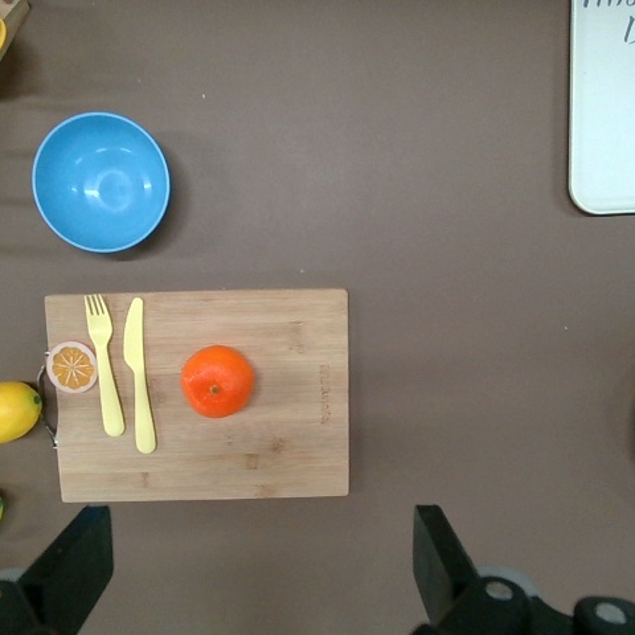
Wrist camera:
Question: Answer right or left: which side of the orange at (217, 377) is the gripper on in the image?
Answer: Right

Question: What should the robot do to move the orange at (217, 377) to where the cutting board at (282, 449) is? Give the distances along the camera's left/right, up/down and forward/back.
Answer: Right: 6.3 centimetres, then down: 8.7 centimetres, then forward: 6.4 centimetres

